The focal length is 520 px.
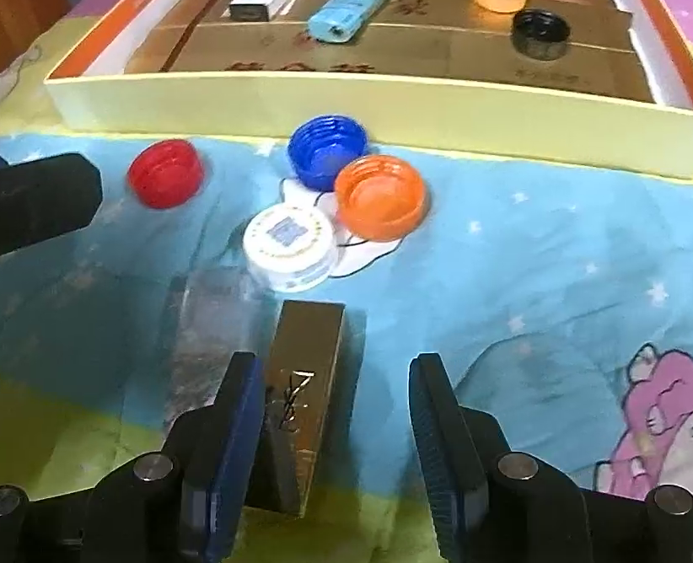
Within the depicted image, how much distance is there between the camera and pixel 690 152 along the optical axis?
0.166 metres

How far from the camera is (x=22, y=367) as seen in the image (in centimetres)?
16.0

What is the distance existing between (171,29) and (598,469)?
30.3cm

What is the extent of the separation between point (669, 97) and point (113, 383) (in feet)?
0.847

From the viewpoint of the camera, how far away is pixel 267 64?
242 millimetres

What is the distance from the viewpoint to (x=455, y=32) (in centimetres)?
24.0

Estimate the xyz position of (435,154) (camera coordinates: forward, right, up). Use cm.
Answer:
(19.6, 3.5, 4.9)

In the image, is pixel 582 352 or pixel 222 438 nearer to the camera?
pixel 222 438

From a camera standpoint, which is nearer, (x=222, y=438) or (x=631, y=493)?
(x=222, y=438)

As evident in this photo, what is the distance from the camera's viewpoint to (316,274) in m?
0.166

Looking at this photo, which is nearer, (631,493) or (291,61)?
(631,493)

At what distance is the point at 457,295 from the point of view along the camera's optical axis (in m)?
0.161

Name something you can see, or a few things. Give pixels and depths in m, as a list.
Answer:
- sorting tray (376,110): 0.187 m
- table (604,262): 0.161 m
- loose caps (380,195): 0.175 m
- gold box (304,372): 0.134 m

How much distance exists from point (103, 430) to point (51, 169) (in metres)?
0.084

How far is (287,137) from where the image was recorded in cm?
20.9

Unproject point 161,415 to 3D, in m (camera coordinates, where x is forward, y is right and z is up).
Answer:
(0.148, -0.056, -0.041)

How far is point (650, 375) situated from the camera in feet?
0.452

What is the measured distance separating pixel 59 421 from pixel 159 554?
0.107 metres
